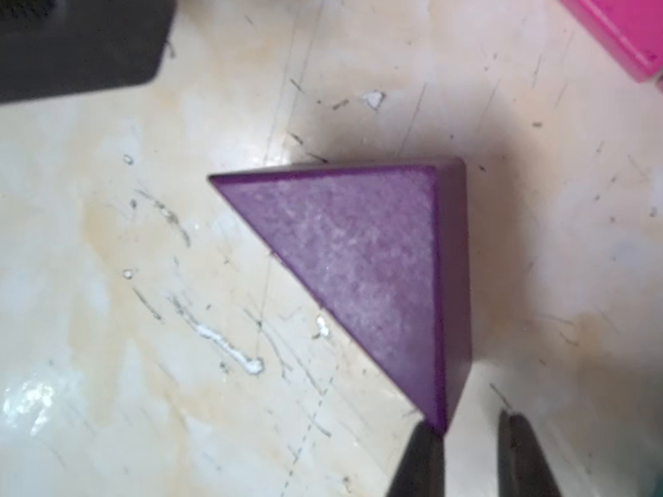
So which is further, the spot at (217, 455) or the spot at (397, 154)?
the spot at (217, 455)
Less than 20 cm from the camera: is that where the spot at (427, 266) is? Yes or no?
yes
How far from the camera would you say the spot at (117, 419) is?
15.7 cm
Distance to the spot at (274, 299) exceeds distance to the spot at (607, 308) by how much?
3.0 cm
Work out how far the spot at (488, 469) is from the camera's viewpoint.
12.1 cm
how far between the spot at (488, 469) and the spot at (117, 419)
9.1 cm
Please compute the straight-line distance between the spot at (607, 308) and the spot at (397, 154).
5.4 cm
